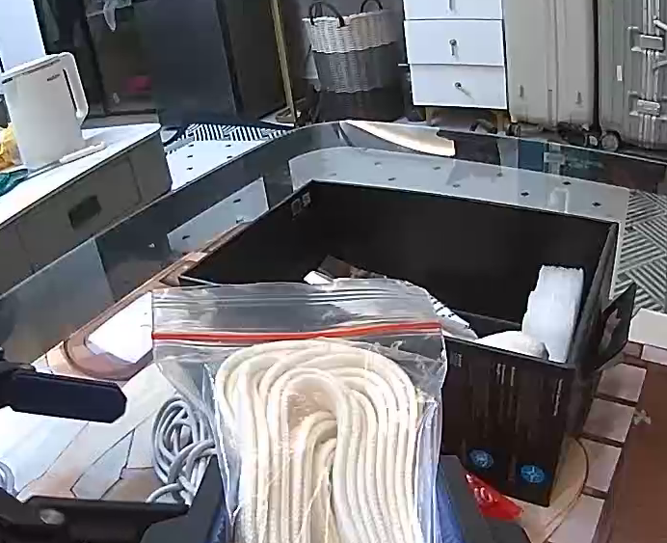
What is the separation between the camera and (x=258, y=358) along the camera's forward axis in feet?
0.43

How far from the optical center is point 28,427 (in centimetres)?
29.2

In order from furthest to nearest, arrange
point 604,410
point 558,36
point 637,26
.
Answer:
point 558,36
point 637,26
point 604,410

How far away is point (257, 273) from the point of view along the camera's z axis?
308 millimetres

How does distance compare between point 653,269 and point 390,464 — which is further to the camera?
point 653,269

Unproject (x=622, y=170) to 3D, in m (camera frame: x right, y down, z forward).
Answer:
(0.284, -0.105, 0.531)

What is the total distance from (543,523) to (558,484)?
2.2 cm

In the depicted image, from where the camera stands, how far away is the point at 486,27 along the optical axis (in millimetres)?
1790

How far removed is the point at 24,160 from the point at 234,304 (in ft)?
3.90

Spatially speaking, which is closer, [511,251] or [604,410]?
[604,410]

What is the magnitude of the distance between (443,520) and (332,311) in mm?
65

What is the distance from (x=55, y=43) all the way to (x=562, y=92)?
2.54 meters

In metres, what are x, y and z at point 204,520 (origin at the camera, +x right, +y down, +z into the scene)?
(-0.022, 0.041, 0.091)

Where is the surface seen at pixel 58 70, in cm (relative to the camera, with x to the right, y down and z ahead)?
(-56.7, -42.8, 108.8)

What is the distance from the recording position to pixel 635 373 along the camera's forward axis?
275 mm

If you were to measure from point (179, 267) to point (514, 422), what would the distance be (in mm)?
296

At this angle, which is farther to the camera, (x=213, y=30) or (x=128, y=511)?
(x=213, y=30)

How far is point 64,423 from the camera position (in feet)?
0.96

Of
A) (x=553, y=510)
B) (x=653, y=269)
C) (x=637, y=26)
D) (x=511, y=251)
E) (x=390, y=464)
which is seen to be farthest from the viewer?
(x=637, y=26)

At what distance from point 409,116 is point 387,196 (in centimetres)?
196.5

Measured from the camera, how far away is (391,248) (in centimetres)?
33.7

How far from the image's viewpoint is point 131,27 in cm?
250.7

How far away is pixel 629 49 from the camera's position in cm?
156.3
